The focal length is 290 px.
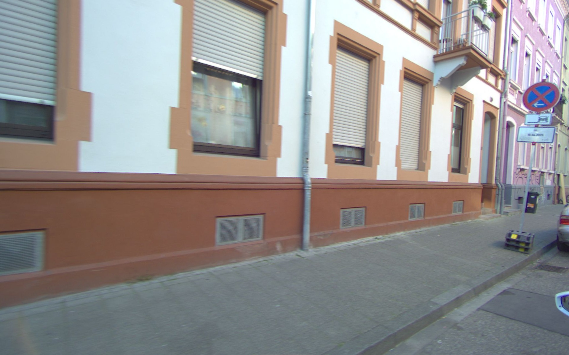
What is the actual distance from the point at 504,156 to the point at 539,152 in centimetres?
616

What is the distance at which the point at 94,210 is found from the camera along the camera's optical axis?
3.12 m

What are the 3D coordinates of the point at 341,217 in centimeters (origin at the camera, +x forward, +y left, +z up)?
(581, -109, -72)

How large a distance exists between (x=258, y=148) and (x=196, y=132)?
976 millimetres

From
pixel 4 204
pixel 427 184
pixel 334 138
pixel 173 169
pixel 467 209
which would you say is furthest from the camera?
pixel 467 209

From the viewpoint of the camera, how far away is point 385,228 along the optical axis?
668 cm

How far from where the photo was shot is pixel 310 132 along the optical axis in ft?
17.0

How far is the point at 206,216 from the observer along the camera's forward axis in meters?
3.92

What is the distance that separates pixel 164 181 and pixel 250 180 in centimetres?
124

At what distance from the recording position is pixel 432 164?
822 cm

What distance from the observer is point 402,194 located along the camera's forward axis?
7183 millimetres

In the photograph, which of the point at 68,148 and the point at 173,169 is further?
the point at 173,169

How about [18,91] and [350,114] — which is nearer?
[18,91]

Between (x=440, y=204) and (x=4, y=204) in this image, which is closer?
(x=4, y=204)

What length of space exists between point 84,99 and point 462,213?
1038 cm

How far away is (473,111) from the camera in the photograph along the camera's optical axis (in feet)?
32.6

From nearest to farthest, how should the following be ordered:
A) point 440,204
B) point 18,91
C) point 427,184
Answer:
point 18,91 → point 427,184 → point 440,204

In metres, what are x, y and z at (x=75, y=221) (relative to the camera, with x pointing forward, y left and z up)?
(3.01, 2.18, -0.41)

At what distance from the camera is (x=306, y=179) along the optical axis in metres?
4.97

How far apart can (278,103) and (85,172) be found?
279 centimetres

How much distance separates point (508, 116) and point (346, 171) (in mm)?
10874

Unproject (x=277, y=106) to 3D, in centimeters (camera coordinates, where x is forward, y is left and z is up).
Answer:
(467, 15, 113)

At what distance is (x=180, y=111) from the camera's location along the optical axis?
3725mm
